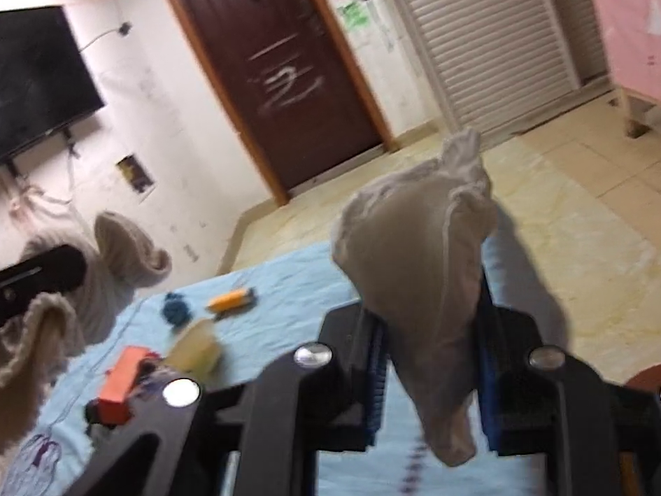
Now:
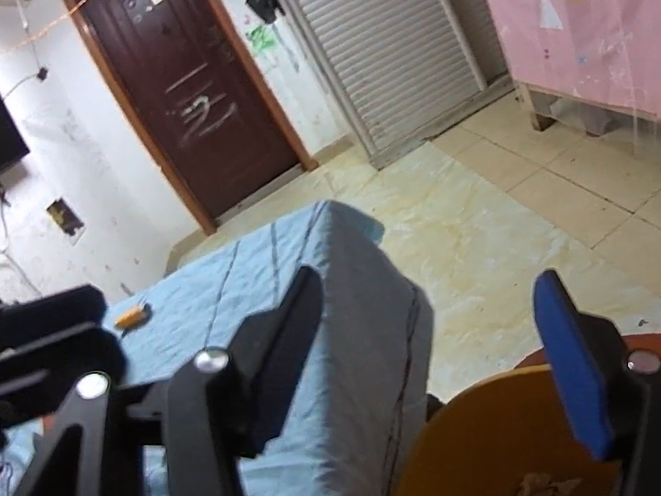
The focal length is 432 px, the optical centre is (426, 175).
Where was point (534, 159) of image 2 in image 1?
[626, 167]
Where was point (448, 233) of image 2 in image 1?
[534, 232]
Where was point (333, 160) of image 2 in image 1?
[416, 144]
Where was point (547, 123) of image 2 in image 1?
[641, 131]
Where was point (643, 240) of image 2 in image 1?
out of view
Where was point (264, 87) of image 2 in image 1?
[353, 63]
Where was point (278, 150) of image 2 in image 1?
[361, 128]
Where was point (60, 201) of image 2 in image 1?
[131, 157]
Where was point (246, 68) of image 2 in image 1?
[335, 43]
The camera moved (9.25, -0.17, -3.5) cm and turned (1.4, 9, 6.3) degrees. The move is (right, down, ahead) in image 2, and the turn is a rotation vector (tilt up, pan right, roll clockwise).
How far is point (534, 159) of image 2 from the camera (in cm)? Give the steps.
Match in image 1: (626, 167)
Lens distortion: too large to triangulate
Depth by eye: about 176.2 cm
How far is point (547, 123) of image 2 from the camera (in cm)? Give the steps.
Match in image 1: (641, 131)
Lens distortion: too large to triangulate
Depth by eye: about 192.6 cm
